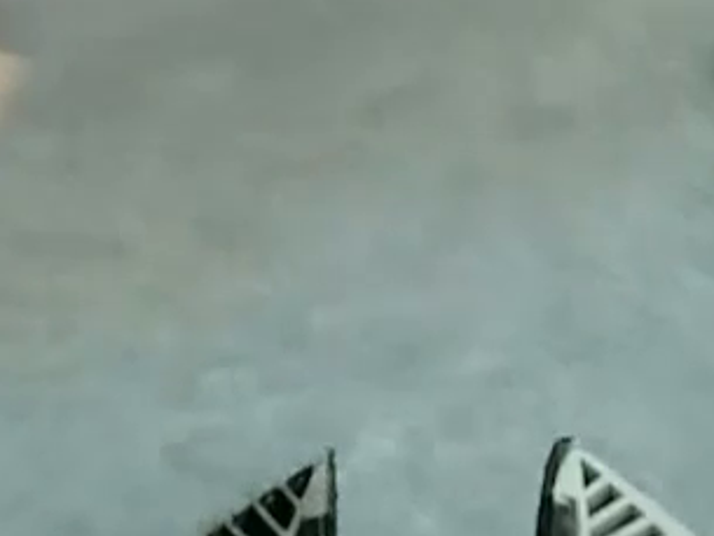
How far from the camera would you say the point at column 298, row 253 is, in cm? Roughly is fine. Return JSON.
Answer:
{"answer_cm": 39}
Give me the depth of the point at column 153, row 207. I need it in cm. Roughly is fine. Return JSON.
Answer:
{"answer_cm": 44}
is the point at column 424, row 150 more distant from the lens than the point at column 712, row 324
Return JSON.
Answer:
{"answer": true}
